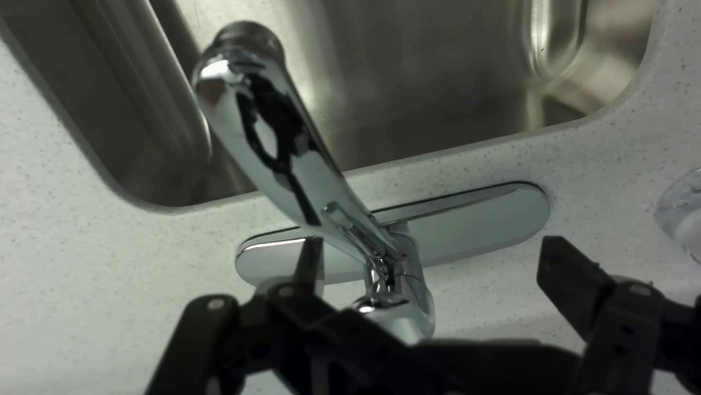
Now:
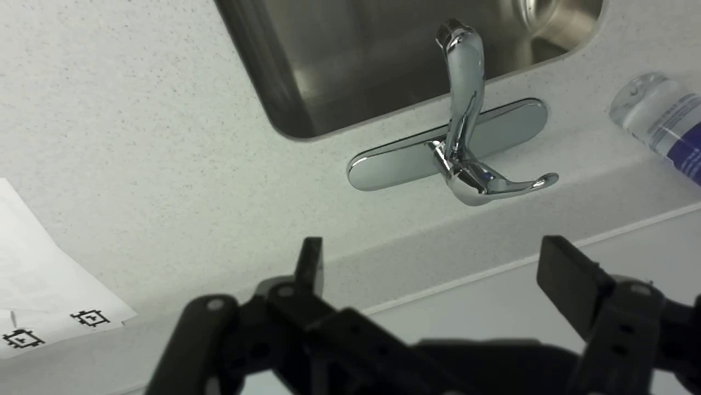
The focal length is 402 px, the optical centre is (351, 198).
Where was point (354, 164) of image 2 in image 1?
[242, 251]
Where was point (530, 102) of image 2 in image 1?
[522, 188]
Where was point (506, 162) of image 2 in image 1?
[487, 269]
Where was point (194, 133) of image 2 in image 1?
out of view
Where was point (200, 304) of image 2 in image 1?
on the gripper
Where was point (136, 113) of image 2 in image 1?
out of view
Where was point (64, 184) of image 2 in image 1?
out of view
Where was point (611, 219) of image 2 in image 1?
hidden
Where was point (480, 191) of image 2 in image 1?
hidden
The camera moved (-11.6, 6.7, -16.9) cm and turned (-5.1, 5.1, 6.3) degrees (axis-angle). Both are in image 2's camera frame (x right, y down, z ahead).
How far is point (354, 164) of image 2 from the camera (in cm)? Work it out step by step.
In image 1: (242, 251)
Lens distortion: small
With the camera's turn undone = (242, 251) rotated by (5.1, -5.1, -6.3) degrees = (208, 230)
Disparity in x = 208 − 354 = -146 px
Pixels from centre = 208 − 351 = -143 px
Depth = (focal length × move right − pixels from centre × move ahead) ÷ disparity = (402 × (-11.6) − (-143) × (-16.9)) ÷ (-146) = (-4663.2 − 2416.7) ÷ (-146) = -7079.9 ÷ (-146) = 48.5 cm
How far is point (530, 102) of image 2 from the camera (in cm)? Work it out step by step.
In image 1: (522, 188)
Lens distortion: small
With the camera's turn undone = (522, 188) rotated by (5.1, -5.1, -6.3) degrees = (478, 137)
Disparity in x = 478 − 530 = -52 px
Pixels from centre = 478 − 351 = 127 px
Depth = (focal length × move right − pixels from centre × move ahead) ÷ disparity = (402 × (-11.6) − 127 × (-16.9)) ÷ (-52) = (-4663.2 − (-2146.3)) ÷ (-52) = -2516.9 ÷ (-52) = 48.4 cm
